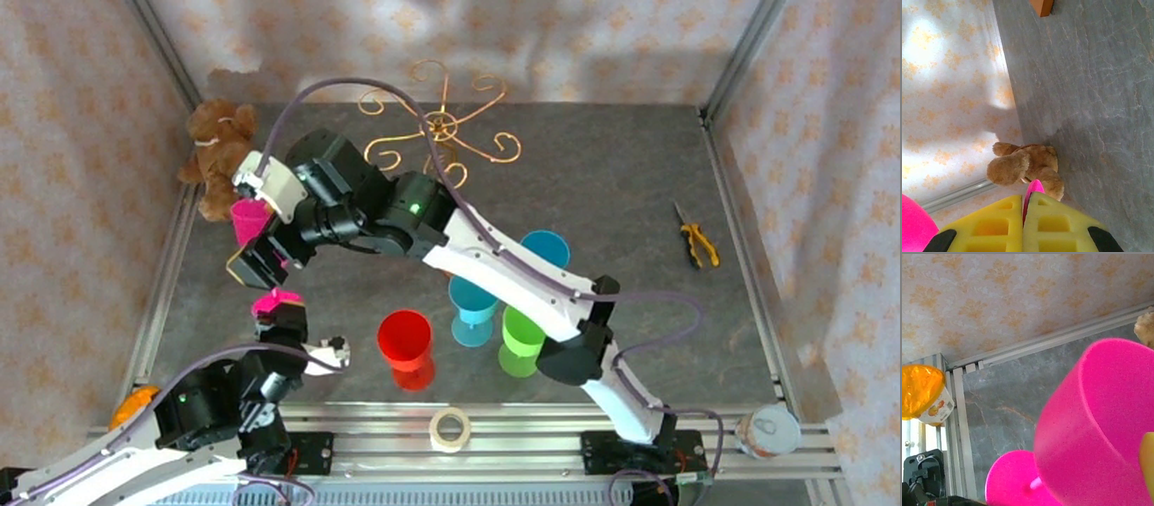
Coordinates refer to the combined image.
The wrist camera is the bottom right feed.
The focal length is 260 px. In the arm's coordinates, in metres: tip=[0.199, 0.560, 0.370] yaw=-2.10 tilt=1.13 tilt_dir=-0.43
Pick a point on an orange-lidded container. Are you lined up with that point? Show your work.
Orange-lidded container: at (919, 392)
Going straight down, the gripper lands at: (1047, 500)
Error right in the picture ≈ -0.198 m
Error up in the picture ≈ 0.167 m
Picture right, in the arm's axes = (cos(yaw), sin(yaw)) = (cos(-2.10), sin(-2.10)) = (-0.505, -0.863)
Picture up, in the arm's axes = (-sin(yaw), cos(yaw)) = (0.863, -0.505)
Move = error right × picture right + error up × picture up = -0.198 × (-0.505, -0.863) + 0.167 × (0.863, -0.505) = (0.244, 0.087) m
Goal = tip + move = (0.199, 0.560) + (0.244, 0.087) = (0.443, 0.647) m
Distance to move = √(0.244² + 0.087²) = 0.259 m
Lined up (within 0.02 m)? 0.259 ≥ 0.02, so no
